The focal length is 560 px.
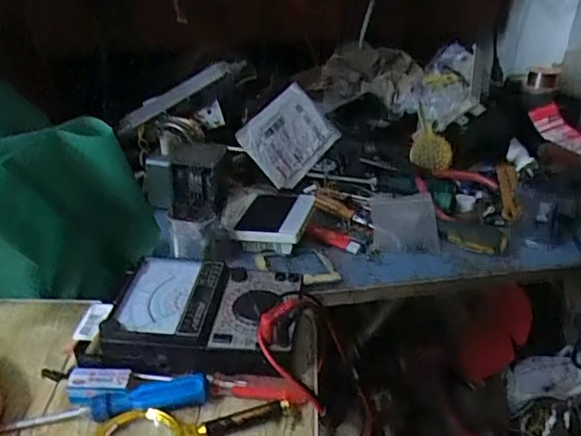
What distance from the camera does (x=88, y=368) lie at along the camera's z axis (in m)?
0.472

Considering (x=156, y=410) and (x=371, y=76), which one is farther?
(x=371, y=76)

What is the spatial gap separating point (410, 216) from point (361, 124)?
219 millimetres

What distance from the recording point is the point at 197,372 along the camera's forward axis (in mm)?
471

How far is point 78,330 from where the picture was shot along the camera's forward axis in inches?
20.23

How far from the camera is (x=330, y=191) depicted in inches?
30.76

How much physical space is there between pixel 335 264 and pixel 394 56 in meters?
0.428

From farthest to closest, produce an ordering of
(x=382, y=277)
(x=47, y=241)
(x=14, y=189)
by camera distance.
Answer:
(x=382, y=277) > (x=47, y=241) > (x=14, y=189)

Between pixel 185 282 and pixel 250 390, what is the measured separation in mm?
129

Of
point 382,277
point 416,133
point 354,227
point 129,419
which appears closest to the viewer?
point 129,419

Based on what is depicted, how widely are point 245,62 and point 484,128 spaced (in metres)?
0.368

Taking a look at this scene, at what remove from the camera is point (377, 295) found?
62.8cm

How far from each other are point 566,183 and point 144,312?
532 mm

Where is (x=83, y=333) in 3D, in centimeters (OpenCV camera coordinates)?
(-18.6, 10.4, 50.6)

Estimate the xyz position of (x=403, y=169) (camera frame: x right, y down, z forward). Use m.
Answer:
(0.162, -0.069, 0.811)

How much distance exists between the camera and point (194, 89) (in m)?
0.851

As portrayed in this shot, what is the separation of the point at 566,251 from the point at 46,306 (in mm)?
608

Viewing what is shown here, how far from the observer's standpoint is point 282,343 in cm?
46.7

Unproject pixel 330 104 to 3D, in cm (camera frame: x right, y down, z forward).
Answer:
(6.8, -19.0, 94.4)

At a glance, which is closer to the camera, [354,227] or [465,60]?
[354,227]

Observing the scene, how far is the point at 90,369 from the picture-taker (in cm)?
46.9

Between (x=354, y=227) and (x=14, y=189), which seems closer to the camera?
(x=14, y=189)

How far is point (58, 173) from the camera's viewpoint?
51.4 centimetres
